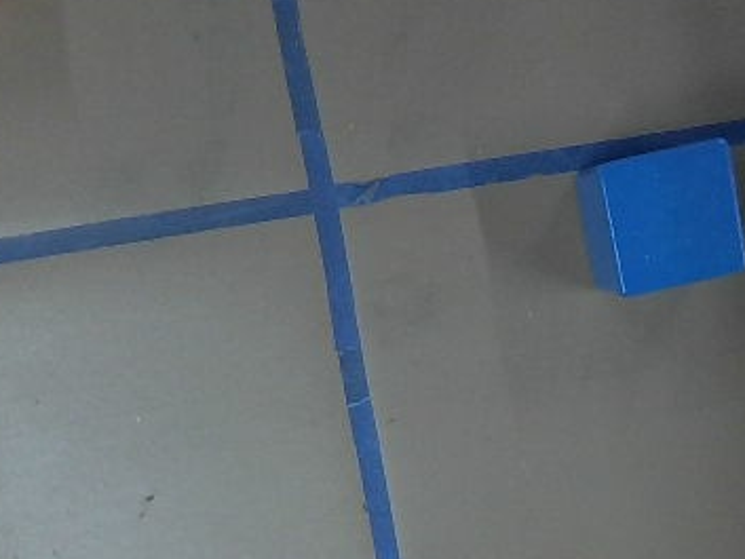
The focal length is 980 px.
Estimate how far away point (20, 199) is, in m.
0.388
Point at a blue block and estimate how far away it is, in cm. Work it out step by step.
Pixel: (659, 211)
Endpoints: (649, 155), (677, 285)
Span in the image = sqrt((677 - 649)**2 + (285 - 155)**2) = 133 px
True span ~ 4.8 cm
Depth = focal length * true span / span in the image = 980 * 4.8 / 133 = 35.4 cm
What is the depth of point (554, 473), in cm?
42.7
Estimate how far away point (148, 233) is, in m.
0.394
